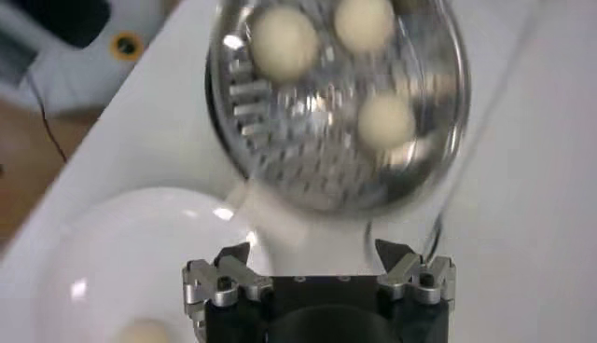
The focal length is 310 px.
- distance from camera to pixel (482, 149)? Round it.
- 64 centimetres
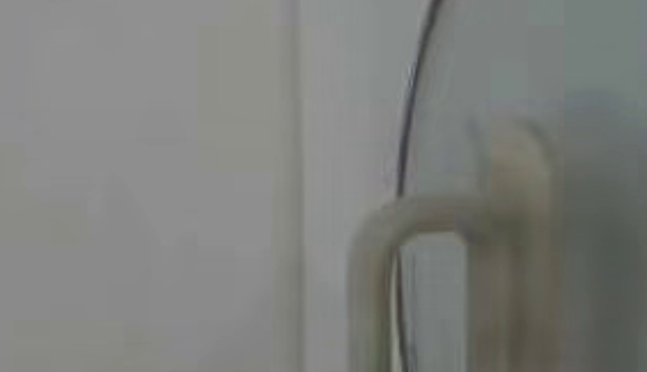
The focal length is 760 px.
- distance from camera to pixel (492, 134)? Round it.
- 26 centimetres
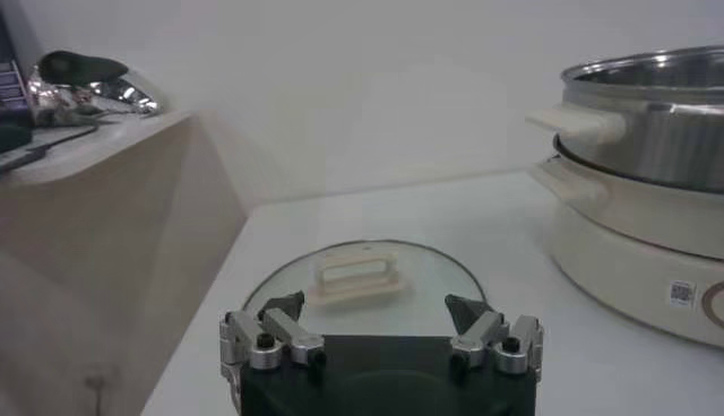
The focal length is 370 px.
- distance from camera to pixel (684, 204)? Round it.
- 28 centimetres
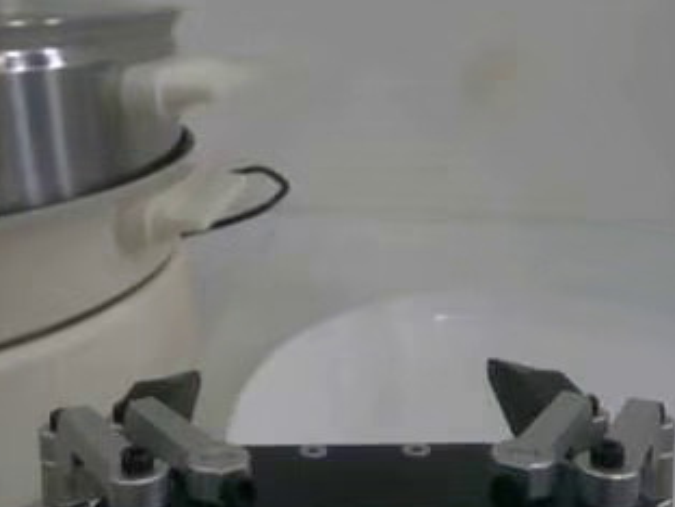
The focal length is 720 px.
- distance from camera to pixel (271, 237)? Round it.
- 68 centimetres
